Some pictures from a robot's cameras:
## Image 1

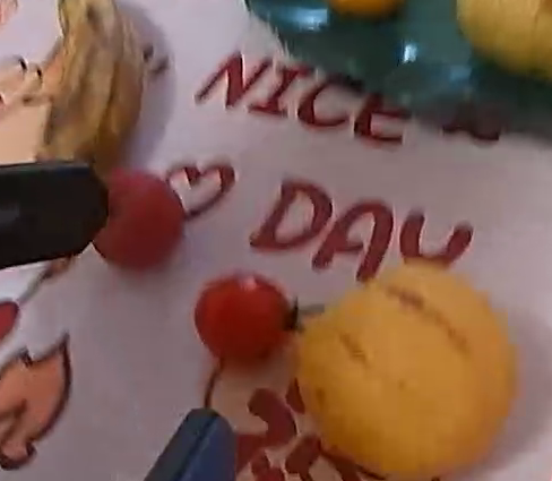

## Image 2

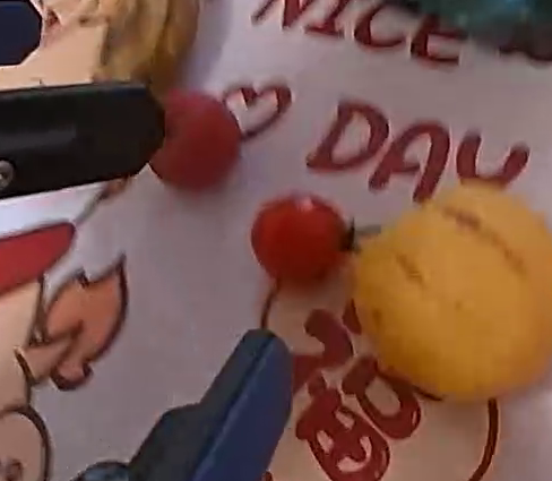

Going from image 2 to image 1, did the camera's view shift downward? no
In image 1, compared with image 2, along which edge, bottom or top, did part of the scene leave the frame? bottom
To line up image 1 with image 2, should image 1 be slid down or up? up
